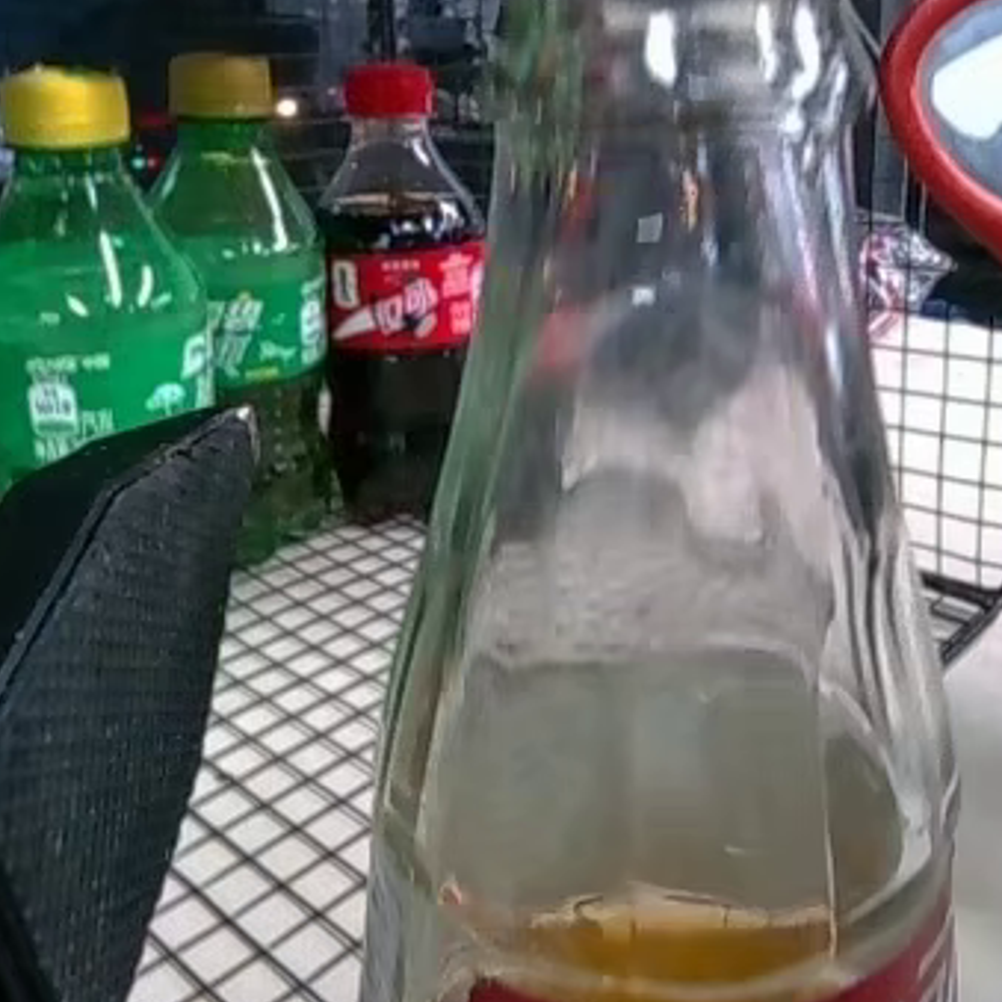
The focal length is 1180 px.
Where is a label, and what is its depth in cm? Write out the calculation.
Location: (388, 300)
Edges: (402, 251), (413, 351)
Span in the image = √((413 − 402)² + (351 − 251)²) = 101 px
Real span ≈ 3.4 cm
Distance from the camera = focal length × real span / span in the image = 1180 × 3.4 / 101 = 39.7 cm
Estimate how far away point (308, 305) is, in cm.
37.7
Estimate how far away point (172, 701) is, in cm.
8.2
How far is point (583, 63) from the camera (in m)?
0.085
